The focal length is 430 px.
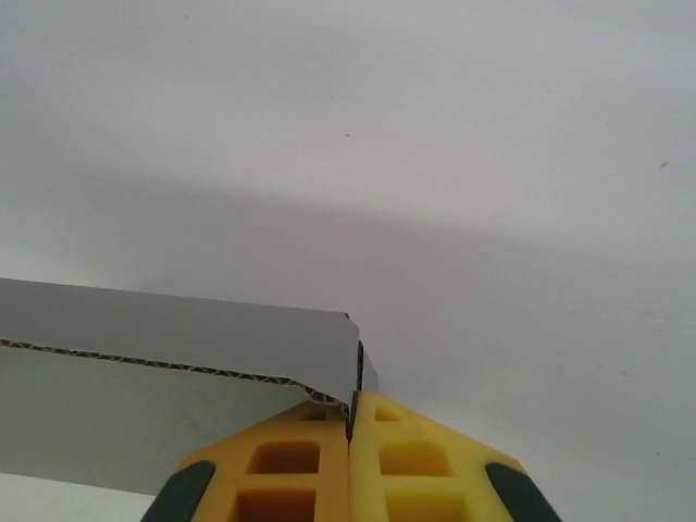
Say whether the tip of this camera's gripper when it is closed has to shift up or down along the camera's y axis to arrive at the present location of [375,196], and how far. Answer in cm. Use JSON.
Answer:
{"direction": "up", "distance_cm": 7.2}

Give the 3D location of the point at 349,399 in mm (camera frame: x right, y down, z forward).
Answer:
(0, 28, 85)

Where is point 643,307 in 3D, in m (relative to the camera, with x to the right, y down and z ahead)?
(0.144, 0.023, 0.206)

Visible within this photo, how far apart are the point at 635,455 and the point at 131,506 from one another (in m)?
0.23

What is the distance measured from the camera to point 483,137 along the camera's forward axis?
9.71 inches

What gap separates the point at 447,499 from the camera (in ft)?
0.19

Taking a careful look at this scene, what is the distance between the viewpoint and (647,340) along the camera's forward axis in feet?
0.66

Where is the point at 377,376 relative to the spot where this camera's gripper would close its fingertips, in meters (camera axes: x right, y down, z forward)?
(0.012, 0.021, 0.112)

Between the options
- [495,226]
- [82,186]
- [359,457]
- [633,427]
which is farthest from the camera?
[82,186]

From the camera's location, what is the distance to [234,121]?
26.6 cm

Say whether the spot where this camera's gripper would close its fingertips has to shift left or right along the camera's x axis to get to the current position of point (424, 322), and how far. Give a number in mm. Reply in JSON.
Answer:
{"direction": "right", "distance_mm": 36}

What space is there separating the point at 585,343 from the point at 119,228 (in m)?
0.26

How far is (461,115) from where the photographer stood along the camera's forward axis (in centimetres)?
25.3

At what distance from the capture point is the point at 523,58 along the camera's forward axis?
0.867ft

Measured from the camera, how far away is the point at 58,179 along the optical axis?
0.26 metres

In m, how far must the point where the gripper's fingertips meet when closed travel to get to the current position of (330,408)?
0.01

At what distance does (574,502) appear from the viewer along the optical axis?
0.593ft

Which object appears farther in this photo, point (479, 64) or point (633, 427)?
point (479, 64)

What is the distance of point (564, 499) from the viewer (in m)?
0.18

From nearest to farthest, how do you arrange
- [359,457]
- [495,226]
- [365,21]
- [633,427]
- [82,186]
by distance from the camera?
[359,457] → [633,427] → [495,226] → [82,186] → [365,21]

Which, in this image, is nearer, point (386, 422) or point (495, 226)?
point (386, 422)

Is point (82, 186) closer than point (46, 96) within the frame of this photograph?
Yes

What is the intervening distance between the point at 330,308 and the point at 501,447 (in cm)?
10.3

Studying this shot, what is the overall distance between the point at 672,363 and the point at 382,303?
13.8 centimetres

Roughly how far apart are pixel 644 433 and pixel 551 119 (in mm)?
171

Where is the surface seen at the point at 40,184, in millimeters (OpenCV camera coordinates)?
(-193, -47, 262)

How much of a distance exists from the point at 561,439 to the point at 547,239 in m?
0.10
